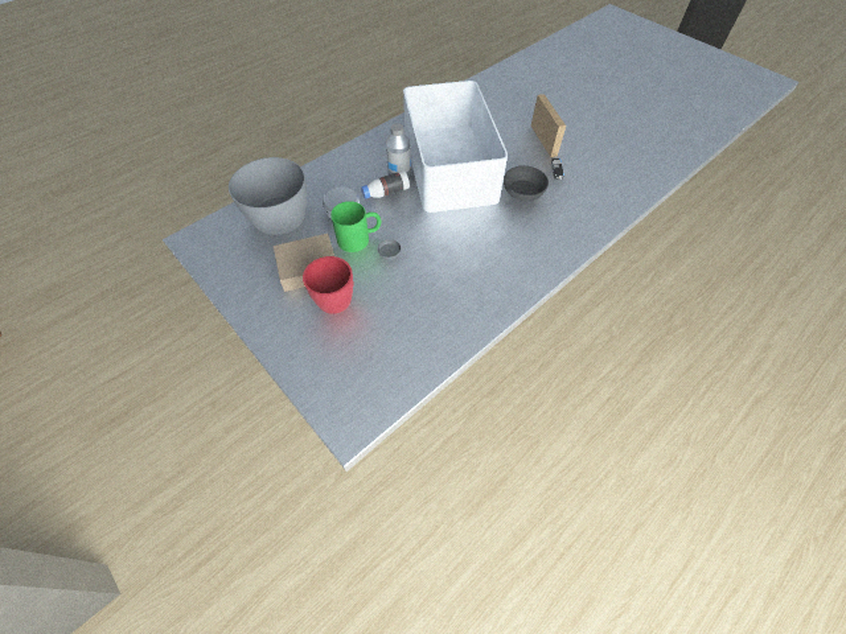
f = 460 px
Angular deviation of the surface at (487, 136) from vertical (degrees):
0
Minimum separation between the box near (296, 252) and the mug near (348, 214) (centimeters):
1.5
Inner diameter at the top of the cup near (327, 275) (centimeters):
8.7
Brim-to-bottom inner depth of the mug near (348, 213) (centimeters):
7.8
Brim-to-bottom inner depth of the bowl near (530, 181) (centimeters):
3.0
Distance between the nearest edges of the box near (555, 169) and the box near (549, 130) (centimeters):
2.1
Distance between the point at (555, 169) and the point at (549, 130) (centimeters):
11.2
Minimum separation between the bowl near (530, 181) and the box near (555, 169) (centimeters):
4.5
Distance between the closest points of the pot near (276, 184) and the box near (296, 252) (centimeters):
5.3
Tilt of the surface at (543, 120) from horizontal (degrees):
90
